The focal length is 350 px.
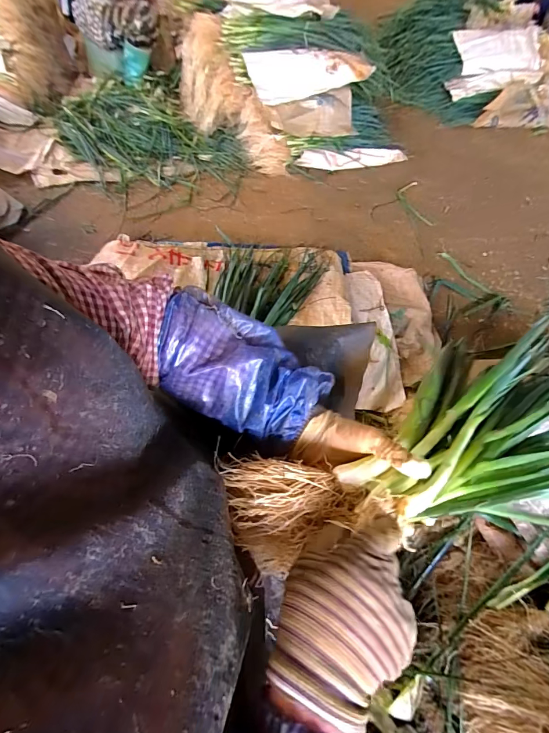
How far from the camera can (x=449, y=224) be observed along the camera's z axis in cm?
146.2

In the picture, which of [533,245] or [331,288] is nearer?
[331,288]

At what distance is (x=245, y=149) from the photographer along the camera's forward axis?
5.099 ft

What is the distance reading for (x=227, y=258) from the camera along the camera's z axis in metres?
1.206

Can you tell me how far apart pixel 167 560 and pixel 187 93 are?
2.017 metres

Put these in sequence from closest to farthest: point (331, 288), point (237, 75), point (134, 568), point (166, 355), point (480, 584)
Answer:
point (134, 568) < point (166, 355) < point (480, 584) < point (331, 288) < point (237, 75)

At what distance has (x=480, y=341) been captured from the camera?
43.04 inches

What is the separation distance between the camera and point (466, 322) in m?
1.136

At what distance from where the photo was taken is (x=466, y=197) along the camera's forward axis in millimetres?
1579

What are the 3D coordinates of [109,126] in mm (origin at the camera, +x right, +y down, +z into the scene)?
(-695, -1007, 1481)

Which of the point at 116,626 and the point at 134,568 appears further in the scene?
the point at 134,568

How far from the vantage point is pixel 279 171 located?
61.63 inches

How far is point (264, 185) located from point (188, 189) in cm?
32.0

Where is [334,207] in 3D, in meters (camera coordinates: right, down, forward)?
(0.248, -0.657, 1.451)

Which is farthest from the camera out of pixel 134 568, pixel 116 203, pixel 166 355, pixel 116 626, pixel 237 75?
pixel 237 75

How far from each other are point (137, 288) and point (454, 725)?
654 mm

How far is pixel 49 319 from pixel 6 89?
1984 mm

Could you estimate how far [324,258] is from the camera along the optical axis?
47.72 inches

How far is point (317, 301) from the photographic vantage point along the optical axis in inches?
43.21

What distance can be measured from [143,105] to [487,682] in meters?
2.104

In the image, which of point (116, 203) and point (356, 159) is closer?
point (116, 203)

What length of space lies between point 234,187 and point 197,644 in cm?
155.4

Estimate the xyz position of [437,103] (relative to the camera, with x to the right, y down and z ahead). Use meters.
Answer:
(0.944, -1.527, 2.041)
